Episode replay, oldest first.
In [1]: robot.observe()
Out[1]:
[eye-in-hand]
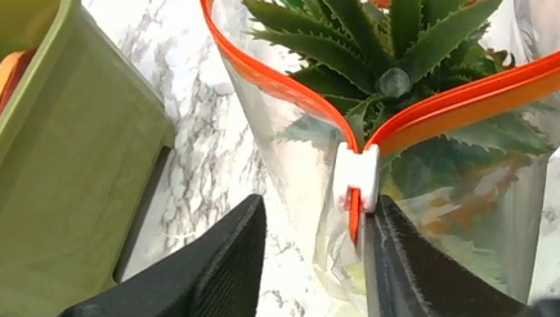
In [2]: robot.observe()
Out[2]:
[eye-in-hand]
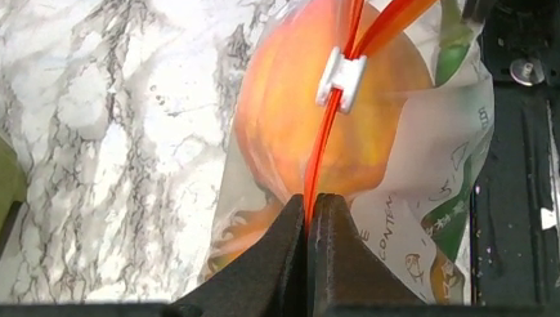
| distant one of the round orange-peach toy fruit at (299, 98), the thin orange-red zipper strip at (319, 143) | the round orange-peach toy fruit |
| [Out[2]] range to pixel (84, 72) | 52.5 cm |
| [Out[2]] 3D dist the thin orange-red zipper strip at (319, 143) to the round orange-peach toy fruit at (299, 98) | 2.7 cm |
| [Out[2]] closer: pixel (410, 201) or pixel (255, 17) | pixel (410, 201) |
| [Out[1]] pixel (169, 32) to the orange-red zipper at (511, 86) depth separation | 49.4 cm |
